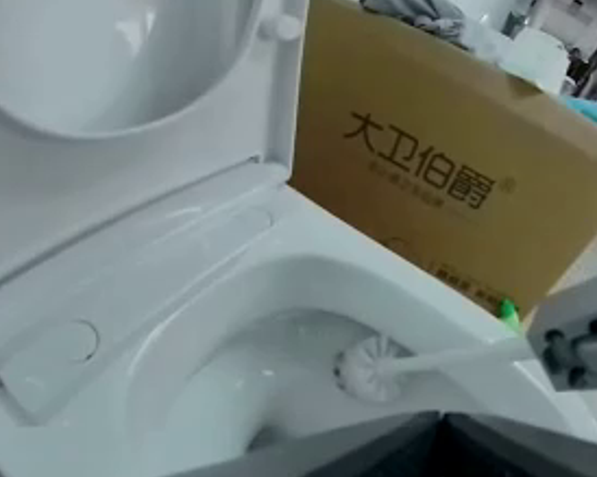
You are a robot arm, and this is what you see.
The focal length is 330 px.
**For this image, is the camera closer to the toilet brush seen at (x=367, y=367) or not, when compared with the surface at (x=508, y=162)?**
yes

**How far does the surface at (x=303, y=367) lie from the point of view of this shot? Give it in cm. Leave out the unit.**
42.6

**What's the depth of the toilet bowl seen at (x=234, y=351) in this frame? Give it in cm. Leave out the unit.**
39.2

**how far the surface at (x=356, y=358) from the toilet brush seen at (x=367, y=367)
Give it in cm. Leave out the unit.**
1.8

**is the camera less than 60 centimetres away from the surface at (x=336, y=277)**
yes

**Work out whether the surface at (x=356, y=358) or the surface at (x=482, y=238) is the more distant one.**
surface at (x=482, y=238)

